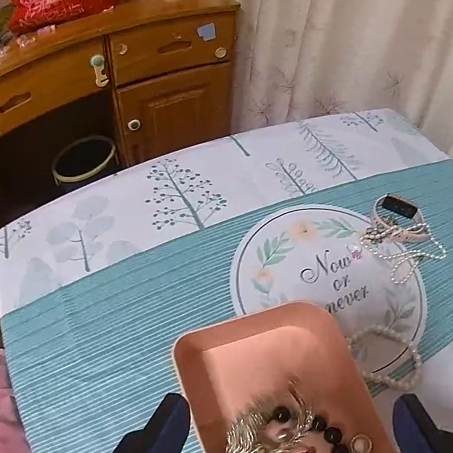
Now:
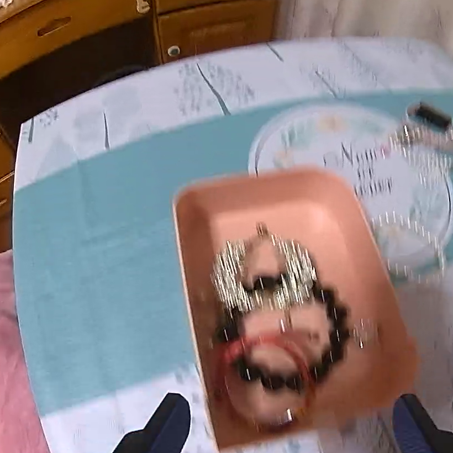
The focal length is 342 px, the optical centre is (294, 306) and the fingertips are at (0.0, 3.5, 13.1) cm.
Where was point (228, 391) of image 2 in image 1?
out of view
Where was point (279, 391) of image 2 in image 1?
out of view
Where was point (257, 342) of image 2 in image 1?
out of view
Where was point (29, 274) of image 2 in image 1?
[33, 410]
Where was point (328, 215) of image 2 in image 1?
[314, 343]
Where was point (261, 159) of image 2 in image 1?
[240, 280]
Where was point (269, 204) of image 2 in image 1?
[258, 336]
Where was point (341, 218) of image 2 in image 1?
[325, 345]
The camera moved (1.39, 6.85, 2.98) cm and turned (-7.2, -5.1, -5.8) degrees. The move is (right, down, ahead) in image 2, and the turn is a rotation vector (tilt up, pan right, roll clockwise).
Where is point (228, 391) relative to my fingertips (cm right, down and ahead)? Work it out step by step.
Same point in image 1: out of view, so can't triangulate
Depth by eye ≈ 22.5 cm
Right of the camera ≈ -4.5 cm
Down from the camera ≈ 5.8 cm
Offset = (right, down, depth) − fingertips = (-4.5, 5.8, 22.5) − (0.0, 3.5, 13.1) = (-4.5, 2.3, 9.4) cm
Between the fingers? no
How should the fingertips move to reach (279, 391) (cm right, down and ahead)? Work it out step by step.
Same point in image 1: out of view, so can't triangulate
Depth by eye ≈ 23.0 cm
Right of the camera ≈ -1.1 cm
Down from the camera ≈ 5.9 cm
Offset = (right, down, depth) − fingertips = (-1.1, 5.9, 23.0) − (0.0, 3.5, 13.1) = (-1.1, 2.4, 9.9) cm
Between the fingers? no
